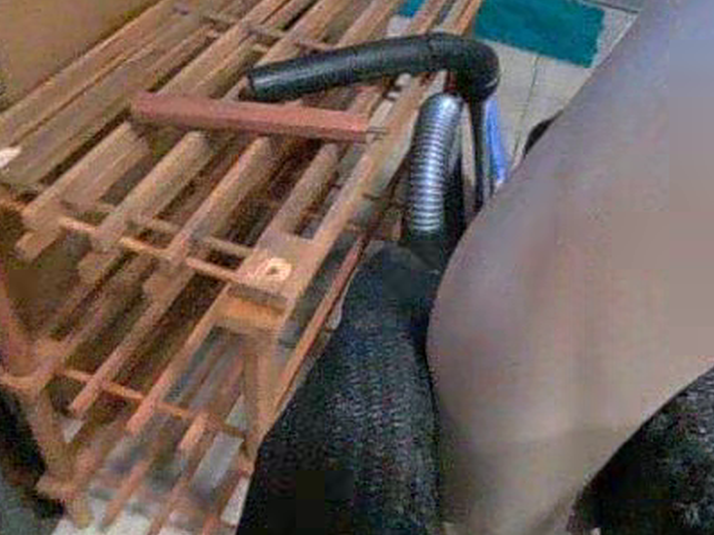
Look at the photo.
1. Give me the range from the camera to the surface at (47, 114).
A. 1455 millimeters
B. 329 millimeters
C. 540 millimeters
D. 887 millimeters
C.
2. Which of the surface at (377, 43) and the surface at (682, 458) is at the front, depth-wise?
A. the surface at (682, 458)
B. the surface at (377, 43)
A.
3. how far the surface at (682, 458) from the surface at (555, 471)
12 millimeters.
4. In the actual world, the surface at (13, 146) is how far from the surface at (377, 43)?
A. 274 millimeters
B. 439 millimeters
A.
